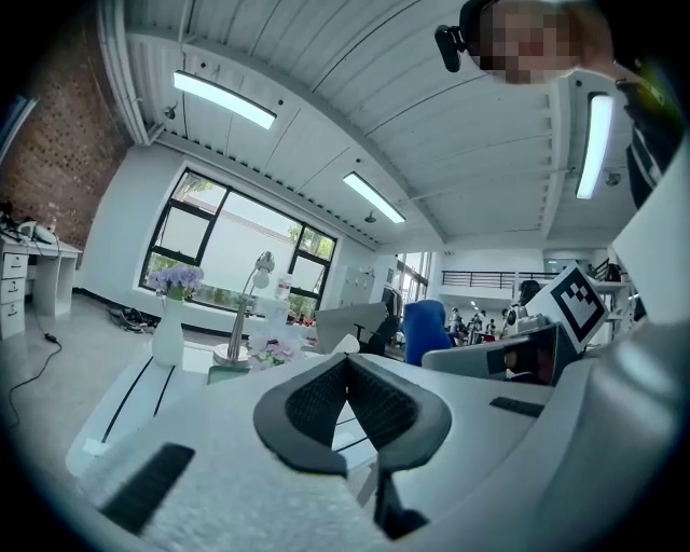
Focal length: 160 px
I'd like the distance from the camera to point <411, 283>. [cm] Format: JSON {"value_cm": 498.8}
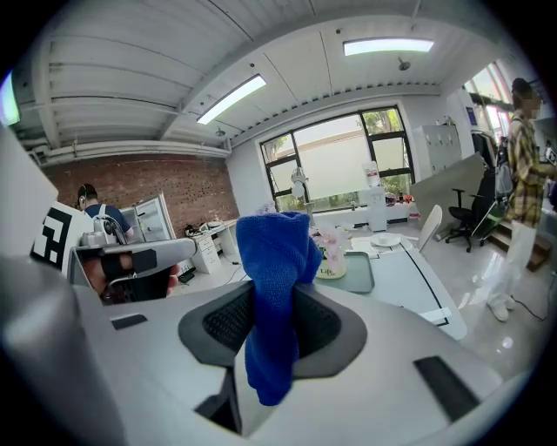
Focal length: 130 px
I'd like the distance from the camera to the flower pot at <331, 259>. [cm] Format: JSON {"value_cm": 39.7}
